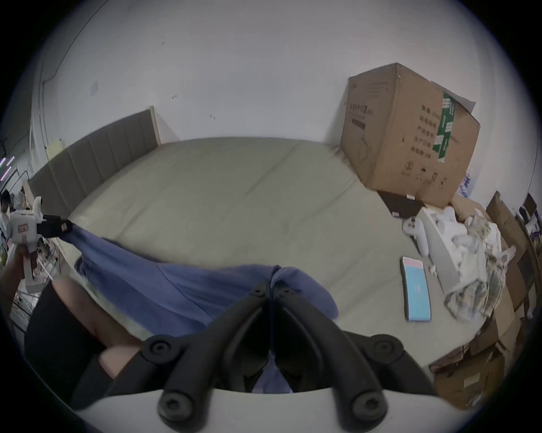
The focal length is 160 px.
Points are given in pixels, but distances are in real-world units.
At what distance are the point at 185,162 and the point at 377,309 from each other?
90.8 cm

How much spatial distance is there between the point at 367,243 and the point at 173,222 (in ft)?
1.667

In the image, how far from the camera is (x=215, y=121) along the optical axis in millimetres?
1014

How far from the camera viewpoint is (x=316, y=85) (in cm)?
76.5

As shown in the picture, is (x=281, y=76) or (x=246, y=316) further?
(x=281, y=76)

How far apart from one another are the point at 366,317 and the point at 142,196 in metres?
0.762

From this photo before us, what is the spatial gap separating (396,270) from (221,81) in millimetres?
1340

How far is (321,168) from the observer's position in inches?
25.73

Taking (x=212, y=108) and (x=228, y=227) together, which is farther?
(x=212, y=108)

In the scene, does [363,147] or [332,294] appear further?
[363,147]

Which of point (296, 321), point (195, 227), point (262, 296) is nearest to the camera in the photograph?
point (296, 321)

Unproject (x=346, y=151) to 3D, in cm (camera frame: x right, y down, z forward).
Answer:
(44.8, -38.4, 83.0)

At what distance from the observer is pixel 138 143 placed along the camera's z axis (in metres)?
0.891

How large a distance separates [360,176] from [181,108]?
133.9 cm

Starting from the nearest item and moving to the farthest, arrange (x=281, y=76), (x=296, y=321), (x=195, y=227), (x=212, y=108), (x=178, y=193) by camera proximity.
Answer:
(x=296, y=321)
(x=195, y=227)
(x=178, y=193)
(x=281, y=76)
(x=212, y=108)

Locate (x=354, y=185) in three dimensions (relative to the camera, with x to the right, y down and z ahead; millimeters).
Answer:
(323, -122, 560)

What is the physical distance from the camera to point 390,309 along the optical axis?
0.219 meters

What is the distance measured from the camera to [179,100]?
90.2 centimetres

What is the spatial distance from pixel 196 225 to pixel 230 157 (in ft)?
1.517

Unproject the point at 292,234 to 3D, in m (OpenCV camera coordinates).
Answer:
(0.049, 0.042, 0.367)

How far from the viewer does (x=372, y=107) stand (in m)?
0.475

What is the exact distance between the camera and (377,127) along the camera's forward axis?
0.460 metres

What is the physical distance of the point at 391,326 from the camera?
0.194m
